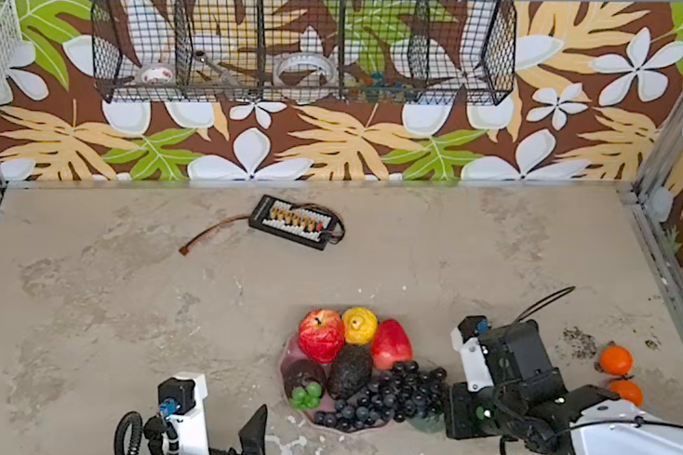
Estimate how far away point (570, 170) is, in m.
1.24
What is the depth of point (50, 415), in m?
0.95
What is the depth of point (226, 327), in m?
1.05
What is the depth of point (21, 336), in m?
1.03
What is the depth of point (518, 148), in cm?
121.3
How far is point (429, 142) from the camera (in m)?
1.20
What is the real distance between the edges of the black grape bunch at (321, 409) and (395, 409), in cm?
9.9
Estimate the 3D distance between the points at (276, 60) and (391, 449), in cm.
57.2
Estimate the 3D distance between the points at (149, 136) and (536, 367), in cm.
75.4
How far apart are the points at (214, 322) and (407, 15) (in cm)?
53.2
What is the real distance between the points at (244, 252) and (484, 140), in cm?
46.4
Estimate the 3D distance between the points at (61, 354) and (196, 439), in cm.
39.4
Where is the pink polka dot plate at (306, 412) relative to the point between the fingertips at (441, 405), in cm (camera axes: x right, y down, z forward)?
-18.3, 1.0, 0.1
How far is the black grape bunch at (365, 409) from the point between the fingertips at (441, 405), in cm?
10.8
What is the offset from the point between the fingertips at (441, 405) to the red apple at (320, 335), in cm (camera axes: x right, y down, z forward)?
-16.3, -9.2, 1.9
